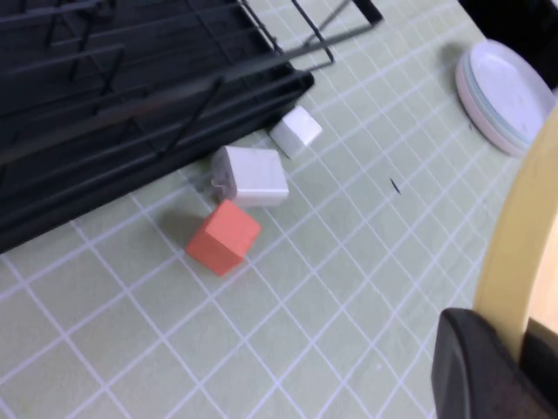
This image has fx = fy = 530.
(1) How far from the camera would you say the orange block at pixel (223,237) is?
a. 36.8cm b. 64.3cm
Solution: a
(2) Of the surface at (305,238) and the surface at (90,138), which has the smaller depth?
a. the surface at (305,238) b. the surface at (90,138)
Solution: b
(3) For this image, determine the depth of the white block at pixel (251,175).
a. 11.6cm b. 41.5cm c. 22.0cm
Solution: b
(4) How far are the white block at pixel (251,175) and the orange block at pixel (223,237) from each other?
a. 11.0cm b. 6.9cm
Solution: b
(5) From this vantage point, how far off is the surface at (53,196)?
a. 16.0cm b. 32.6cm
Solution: b
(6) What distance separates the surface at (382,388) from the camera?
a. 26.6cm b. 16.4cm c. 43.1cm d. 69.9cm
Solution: c
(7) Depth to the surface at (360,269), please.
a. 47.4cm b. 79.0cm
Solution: a
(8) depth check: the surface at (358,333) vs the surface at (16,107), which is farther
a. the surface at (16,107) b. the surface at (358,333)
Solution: b
